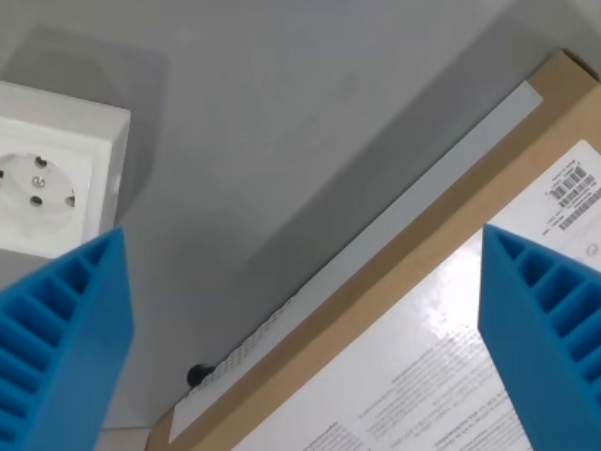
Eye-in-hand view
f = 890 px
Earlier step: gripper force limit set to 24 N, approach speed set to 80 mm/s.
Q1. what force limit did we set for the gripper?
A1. The gripper force limit was set to 24 N.

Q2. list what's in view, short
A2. White socket, labelled cardboard box, small black round object, blue gripper fingers, grey surface

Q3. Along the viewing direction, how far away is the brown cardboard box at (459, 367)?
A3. 40 centimetres.

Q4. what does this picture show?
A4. It shows a gripper's view of a grey surface, with a white power socket on the left, a cardboard box with a printed white label on the right, and a small black object near the box's edge.

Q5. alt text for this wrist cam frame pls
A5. Blue gripper fingers over a grey surface with a white power socket and a cardboard box with a white label.

